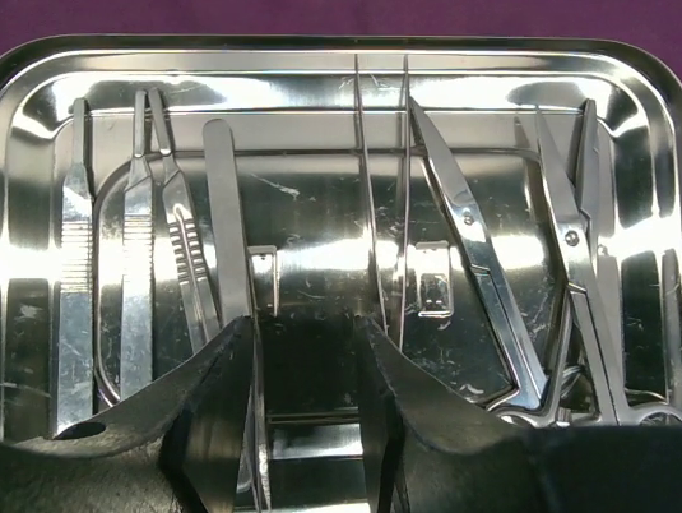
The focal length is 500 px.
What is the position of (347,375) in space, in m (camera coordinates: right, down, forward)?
(0.002, 0.040, 0.168)

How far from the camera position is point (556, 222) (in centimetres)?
17.3

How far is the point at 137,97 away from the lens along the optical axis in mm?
166

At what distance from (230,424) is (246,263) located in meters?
0.07

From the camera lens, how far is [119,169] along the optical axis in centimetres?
16.5

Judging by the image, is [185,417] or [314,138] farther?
[314,138]

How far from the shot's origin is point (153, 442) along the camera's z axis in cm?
6.3

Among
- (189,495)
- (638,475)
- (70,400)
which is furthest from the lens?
(70,400)

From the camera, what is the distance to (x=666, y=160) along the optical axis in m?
0.18

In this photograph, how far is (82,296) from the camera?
0.16 metres

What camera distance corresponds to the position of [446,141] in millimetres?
174

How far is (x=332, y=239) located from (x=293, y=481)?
81 mm

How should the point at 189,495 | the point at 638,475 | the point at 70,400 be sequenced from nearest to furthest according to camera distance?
the point at 638,475, the point at 189,495, the point at 70,400

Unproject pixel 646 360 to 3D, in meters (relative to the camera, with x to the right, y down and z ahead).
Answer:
(0.107, 0.036, 0.176)

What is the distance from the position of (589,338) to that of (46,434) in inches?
7.14

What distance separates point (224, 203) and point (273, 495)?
0.319ft

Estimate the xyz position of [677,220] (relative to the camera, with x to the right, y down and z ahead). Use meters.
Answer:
(0.118, -0.013, 0.175)

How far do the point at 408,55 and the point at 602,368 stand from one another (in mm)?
125

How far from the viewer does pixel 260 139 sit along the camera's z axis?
0.17 metres

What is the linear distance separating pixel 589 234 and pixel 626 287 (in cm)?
2.4

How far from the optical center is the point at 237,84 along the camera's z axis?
0.553 feet

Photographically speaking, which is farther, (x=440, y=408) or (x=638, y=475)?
(x=440, y=408)
